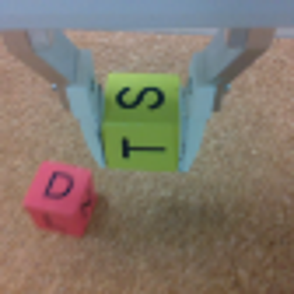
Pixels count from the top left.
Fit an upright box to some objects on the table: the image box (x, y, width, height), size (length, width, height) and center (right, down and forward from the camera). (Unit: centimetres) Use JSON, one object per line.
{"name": "red letter cube", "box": [24, 161, 74, 77], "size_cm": [3.7, 3.6, 3.7], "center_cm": [-5.7, 3.6, 25.1]}

